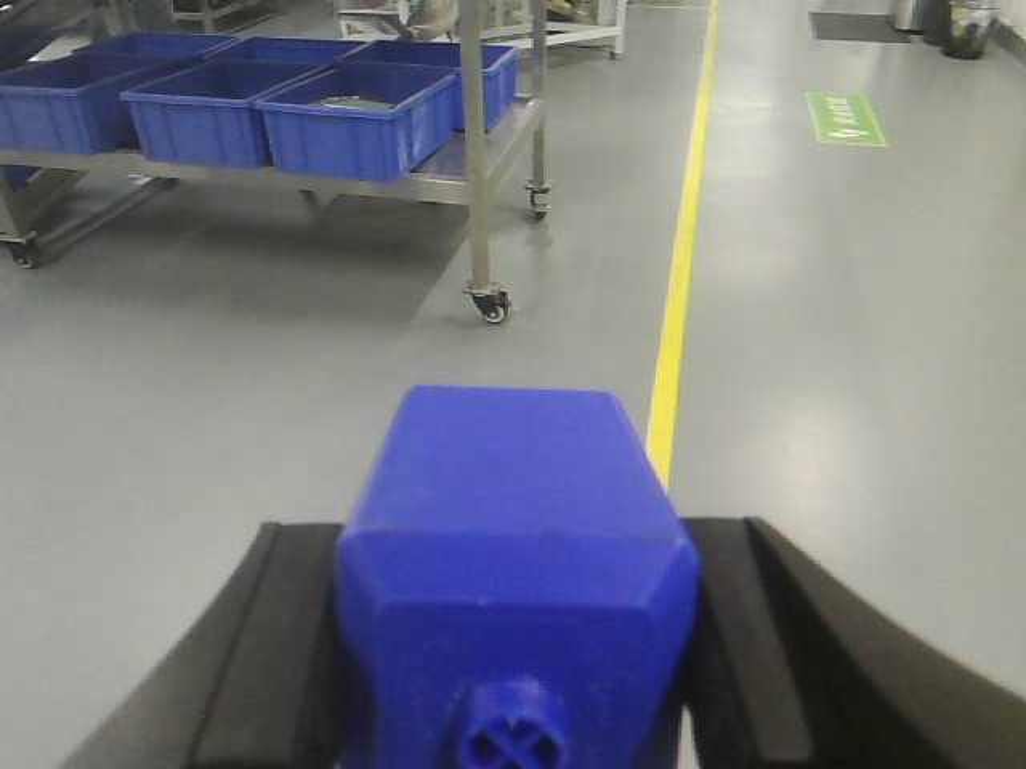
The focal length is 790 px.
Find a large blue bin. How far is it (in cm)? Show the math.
Position in the image: (518, 567)
Edges: (337, 578), (696, 578)
Apparent span = 696 - 337 = 359 px
True span: about 4.3 cm
Depth = focal length * true span / apparent span = 790 * 4.3 / 359 = 9.5 cm
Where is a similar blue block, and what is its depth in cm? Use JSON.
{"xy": [197, 116], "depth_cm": 194.3}
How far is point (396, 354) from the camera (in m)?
1.977
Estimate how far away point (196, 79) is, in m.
2.238
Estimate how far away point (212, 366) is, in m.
1.970
